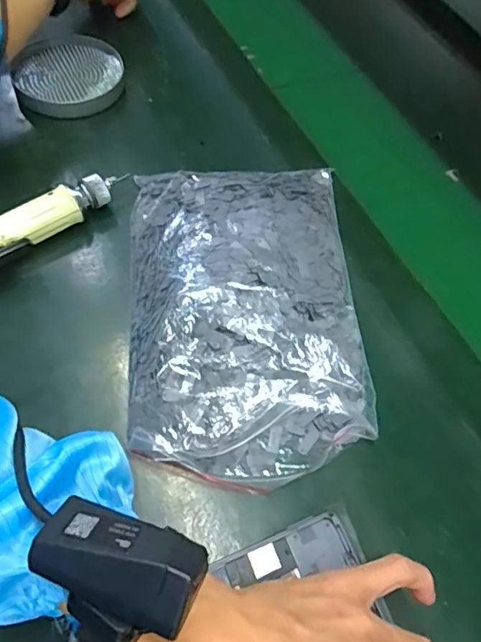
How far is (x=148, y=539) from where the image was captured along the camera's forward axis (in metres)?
0.20

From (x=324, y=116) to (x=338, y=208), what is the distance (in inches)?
9.08

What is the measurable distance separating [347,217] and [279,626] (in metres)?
0.35

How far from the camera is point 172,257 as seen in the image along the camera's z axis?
410 millimetres

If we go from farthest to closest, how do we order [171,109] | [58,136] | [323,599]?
[171,109] → [58,136] → [323,599]

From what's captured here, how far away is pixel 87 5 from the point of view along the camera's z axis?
1.989 ft

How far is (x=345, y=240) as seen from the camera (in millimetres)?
462

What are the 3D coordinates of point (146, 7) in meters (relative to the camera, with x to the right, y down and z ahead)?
(-0.120, -0.399, 0.642)

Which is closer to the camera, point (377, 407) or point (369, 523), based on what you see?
point (369, 523)

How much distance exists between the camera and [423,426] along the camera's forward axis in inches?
15.17

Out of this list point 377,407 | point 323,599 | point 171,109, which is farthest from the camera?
point 171,109

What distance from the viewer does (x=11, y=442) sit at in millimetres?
259

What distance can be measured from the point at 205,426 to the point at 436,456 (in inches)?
6.90

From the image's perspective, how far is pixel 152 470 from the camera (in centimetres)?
35.7

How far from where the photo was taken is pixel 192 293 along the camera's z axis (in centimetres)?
38.8

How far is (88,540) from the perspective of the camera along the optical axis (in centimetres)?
20.5

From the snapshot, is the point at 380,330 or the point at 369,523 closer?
the point at 369,523

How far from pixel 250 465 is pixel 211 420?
0.147ft

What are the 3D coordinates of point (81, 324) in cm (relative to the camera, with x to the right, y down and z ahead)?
(-12.7, 0.3, 40.2)

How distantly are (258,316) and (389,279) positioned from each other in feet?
0.45

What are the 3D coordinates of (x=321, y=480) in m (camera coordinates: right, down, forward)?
(0.057, 0.112, 0.354)

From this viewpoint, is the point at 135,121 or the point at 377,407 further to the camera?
the point at 135,121

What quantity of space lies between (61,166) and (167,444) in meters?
0.31
